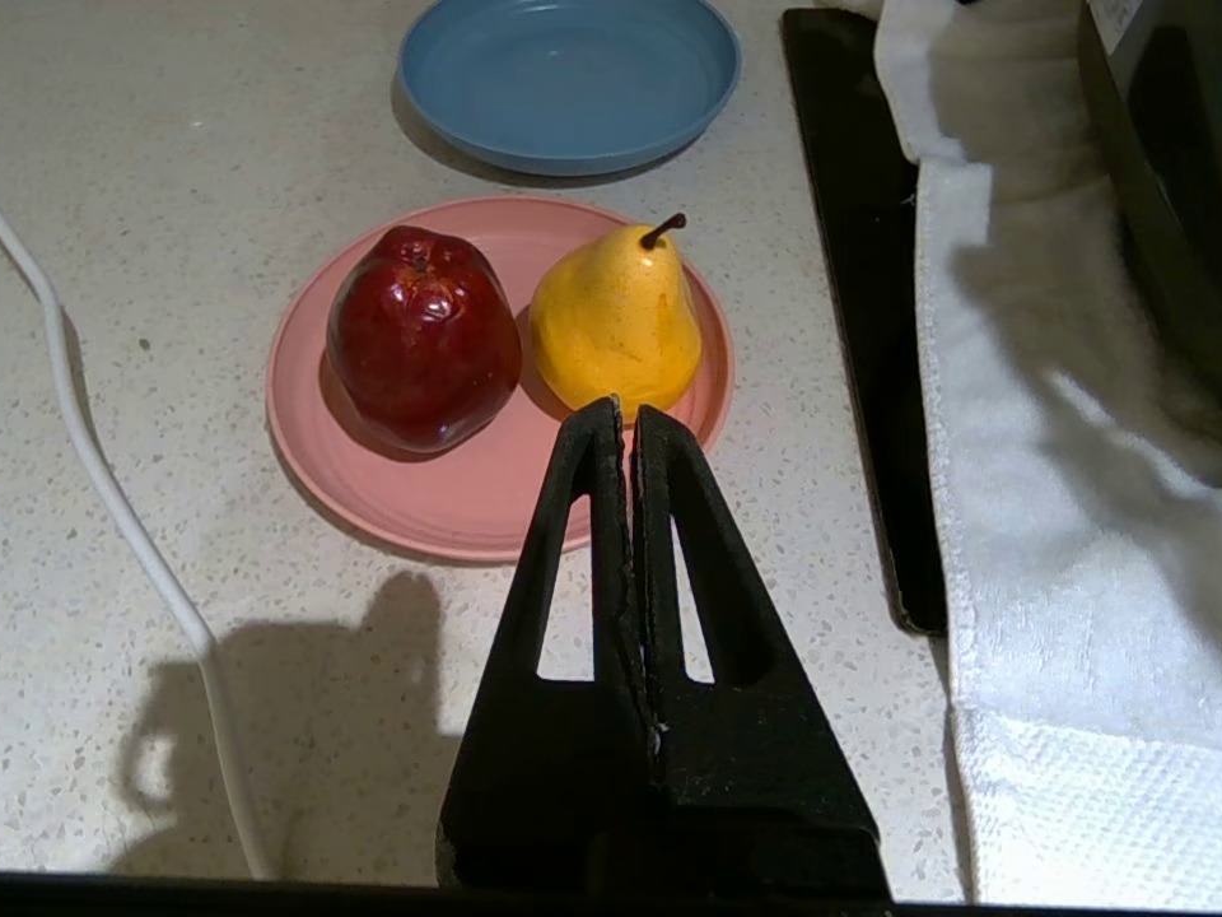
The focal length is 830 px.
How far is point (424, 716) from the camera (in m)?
0.266
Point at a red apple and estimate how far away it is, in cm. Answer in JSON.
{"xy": [424, 333], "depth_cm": 26.3}
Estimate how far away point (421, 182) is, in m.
0.411
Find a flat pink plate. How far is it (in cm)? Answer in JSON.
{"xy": [432, 498], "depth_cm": 30.4}
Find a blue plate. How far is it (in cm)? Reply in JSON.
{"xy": [570, 78], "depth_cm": 45.8}
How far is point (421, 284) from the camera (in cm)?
26.0
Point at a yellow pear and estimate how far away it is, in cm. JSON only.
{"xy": [616, 317], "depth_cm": 27.9}
